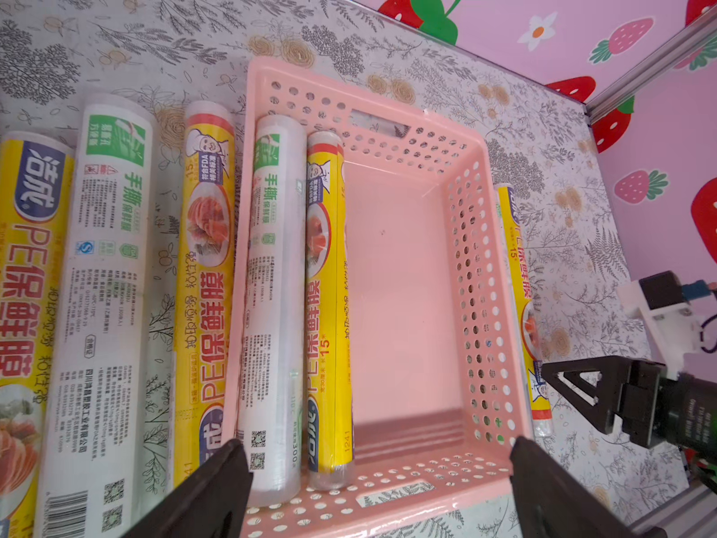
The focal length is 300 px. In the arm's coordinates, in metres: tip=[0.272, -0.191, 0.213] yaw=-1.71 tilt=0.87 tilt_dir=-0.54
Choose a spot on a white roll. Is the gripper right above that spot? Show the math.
White roll: at (270, 382)
Spot straight below the gripper: (298, 410)
Offset right in the picture ~ -0.022 m
Offset up in the picture ~ 0.020 m
Picture right, in the arm's axes = (cos(yaw), sin(yaw)) = (cos(-1.71), sin(-1.71)) = (-0.139, -0.990)
Picture up, in the arm's axes = (-sin(yaw), cos(yaw)) = (0.990, -0.139)
Move = offset right * picture right + offset up * picture up = -0.022 * (-0.139, -0.990) + 0.020 * (0.990, -0.139) = (0.023, 0.019) m
New position = tip + move = (0.272, -0.191) + (0.023, 0.019) = (0.295, -0.172) m
Distance to move = sqrt(0.023**2 + 0.019**2) = 0.030 m
Lined up (within 0.02 m)? 0.030 >= 0.02, so no
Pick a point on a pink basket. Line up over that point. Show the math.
Pink basket: at (441, 408)
Spot straight below the gripper: (298, 410)
Offset right in the picture ~ 0.158 m
Offset up in the picture ~ -0.006 m
Picture right, in the arm's axes = (cos(yaw), sin(yaw)) = (cos(-1.71), sin(-1.71)) = (-0.139, -0.990)
Picture up, in the arm's axes = (-sin(yaw), cos(yaw)) = (0.990, -0.139)
Move = offset right * picture right + offset up * picture up = 0.158 * (-0.139, -0.990) + (-0.006) * (0.990, -0.139) = (-0.028, -0.156) m
New position = tip + move = (0.272, -0.191) + (-0.028, -0.156) = (0.244, -0.347) m
Distance to move = sqrt((-0.028)**2 + (-0.156)**2) = 0.158 m
Lined up before moving (within 0.02 m)? 0.158 >= 0.02, so no
